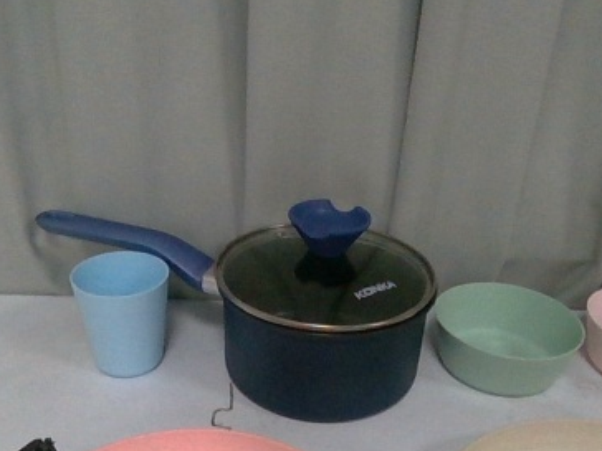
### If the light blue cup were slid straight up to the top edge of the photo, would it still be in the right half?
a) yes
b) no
b) no

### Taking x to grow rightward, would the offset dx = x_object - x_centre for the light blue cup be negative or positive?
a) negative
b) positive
a) negative

